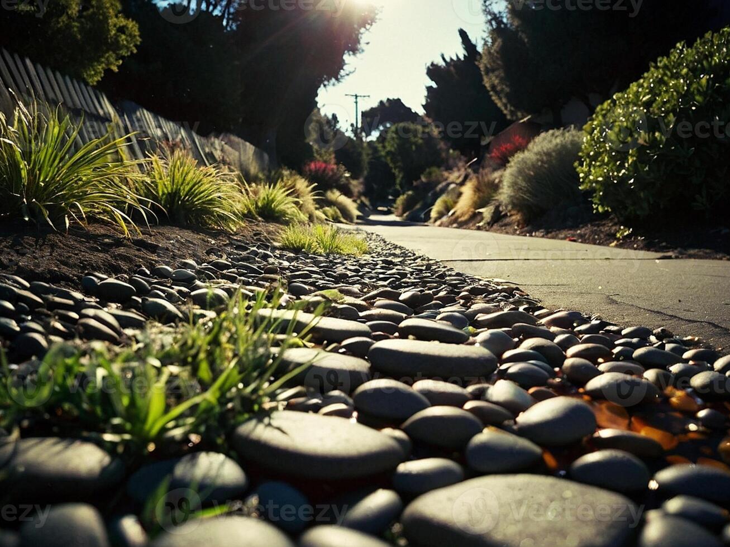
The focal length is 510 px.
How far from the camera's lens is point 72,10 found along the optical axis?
21.5 feet

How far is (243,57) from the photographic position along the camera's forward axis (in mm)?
15374

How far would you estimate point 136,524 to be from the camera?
0.81 metres

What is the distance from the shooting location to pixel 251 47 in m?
15.9

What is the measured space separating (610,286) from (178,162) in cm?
333

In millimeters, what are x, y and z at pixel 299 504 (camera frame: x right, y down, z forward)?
(-120, 425, 931)

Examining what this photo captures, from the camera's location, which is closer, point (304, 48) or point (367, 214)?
point (304, 48)

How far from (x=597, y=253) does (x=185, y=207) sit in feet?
12.1

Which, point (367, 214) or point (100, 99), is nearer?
point (100, 99)

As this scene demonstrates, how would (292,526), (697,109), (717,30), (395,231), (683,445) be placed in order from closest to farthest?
1. (292,526)
2. (683,445)
3. (697,109)
4. (395,231)
5. (717,30)

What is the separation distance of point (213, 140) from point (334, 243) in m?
4.46

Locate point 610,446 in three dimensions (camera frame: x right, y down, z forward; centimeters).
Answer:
(58, 41, 119)

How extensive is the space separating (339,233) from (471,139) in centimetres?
1825

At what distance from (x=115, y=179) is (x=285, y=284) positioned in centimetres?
152

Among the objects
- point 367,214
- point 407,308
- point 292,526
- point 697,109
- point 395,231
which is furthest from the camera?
point 367,214

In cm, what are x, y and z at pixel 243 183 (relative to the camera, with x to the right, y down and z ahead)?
(-179, -132, 744)

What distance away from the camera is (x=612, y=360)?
1.78 m

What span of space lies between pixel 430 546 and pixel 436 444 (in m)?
0.34

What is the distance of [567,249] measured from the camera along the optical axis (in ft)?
16.6

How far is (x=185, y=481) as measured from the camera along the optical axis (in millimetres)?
916

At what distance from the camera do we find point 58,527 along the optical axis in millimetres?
747

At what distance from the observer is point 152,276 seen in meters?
2.35

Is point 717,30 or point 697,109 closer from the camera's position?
point 697,109
